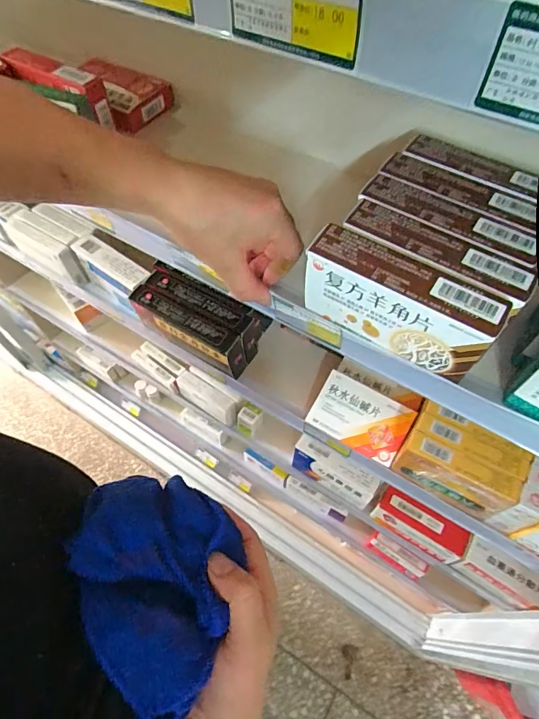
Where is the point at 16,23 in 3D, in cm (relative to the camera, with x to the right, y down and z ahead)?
(-33.5, -44.4, 56.0)

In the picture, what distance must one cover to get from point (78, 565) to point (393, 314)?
0.861 feet

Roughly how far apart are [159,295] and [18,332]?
0.962m

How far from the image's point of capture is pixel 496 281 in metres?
0.285

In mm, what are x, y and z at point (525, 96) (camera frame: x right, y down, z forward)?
(103, -106, 171)

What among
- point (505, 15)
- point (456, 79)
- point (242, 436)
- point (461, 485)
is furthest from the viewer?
point (242, 436)

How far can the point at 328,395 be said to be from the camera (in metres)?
0.536

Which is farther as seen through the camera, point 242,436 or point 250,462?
point 250,462

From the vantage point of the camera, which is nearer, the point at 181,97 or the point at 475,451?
the point at 475,451

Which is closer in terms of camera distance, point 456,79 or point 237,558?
point 456,79

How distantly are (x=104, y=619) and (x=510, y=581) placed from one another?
571mm

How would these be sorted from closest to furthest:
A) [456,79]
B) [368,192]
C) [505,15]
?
1. [505,15]
2. [456,79]
3. [368,192]

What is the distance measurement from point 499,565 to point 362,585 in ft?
1.741

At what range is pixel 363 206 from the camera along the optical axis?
0.325 m

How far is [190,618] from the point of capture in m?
0.262

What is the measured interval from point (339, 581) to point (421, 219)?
3.301ft

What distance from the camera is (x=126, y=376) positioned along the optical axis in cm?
106.4

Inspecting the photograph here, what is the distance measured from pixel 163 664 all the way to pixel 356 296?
0.265m

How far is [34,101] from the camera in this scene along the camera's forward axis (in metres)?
0.262

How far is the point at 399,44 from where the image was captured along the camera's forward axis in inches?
7.14

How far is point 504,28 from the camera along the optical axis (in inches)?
6.20

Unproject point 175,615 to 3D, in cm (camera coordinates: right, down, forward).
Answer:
(-5.8, 15.8, 26.2)

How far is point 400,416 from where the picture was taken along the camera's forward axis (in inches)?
20.23
